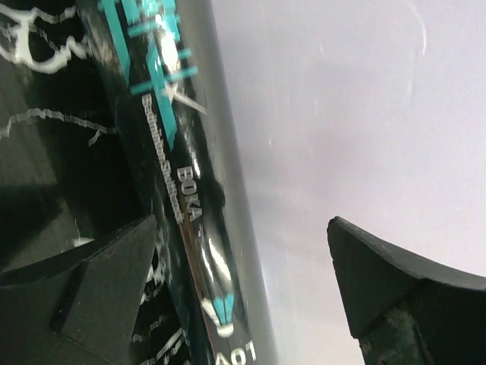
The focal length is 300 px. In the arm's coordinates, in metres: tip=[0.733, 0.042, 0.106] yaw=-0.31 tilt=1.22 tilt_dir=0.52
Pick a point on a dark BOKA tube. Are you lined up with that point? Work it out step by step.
Dark BOKA tube: at (156, 47)
Spot straight below the gripper: (210, 219)
Offset right in the image ≈ -0.033 m
Offset up in the image ≈ 0.079 m
Image right, in the arm's axes = (cos(yaw), sin(yaw)) = (cos(-0.31), sin(-0.31)) = (0.952, -0.305)
Image up, in the arm's axes = (-sin(yaw), cos(yaw)) = (0.305, 0.952)
Move = offset right × image right + offset up × image up = -0.033 × (0.952, -0.305) + 0.079 × (0.305, 0.952) = (-0.007, 0.085) m
Target = tip + move = (0.733, 0.042) + (-0.007, 0.085) = (0.726, 0.127) m
Distance to move = √((-0.007)² + 0.085²) = 0.085 m
Lined up (within 0.02 m)? 0.085 ≥ 0.02, so no
